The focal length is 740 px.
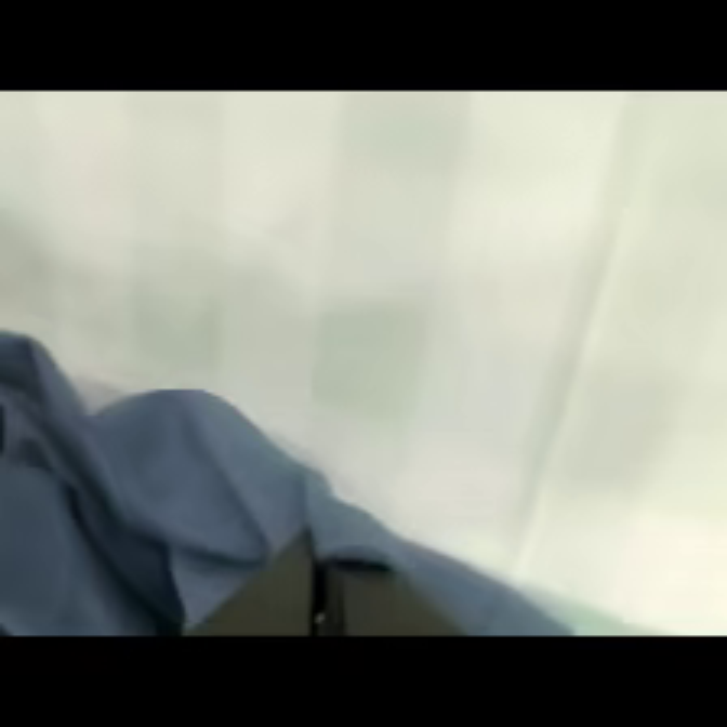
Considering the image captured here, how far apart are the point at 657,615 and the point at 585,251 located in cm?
13.0

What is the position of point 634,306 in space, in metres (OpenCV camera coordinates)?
(0.092, -0.028, 0.215)

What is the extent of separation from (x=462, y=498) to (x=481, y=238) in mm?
95

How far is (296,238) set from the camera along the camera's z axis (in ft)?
0.830

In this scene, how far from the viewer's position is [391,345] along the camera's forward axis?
0.253 m

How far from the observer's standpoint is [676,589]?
0.825 feet

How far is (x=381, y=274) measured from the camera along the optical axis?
0.244 metres

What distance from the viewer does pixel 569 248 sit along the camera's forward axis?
22.0 cm

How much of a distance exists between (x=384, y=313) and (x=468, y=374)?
0.114ft

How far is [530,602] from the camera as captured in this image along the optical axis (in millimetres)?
274

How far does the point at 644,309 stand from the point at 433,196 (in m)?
0.071

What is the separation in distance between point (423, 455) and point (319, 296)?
6.8cm

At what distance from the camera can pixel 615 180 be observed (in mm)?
210

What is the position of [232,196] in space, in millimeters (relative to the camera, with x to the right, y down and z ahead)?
(-29, -73, 260)

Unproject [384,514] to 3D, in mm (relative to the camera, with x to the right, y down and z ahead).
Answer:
(26, 42, 285)

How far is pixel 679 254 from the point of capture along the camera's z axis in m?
0.211

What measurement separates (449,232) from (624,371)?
2.68 inches

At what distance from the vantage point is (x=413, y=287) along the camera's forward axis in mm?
241
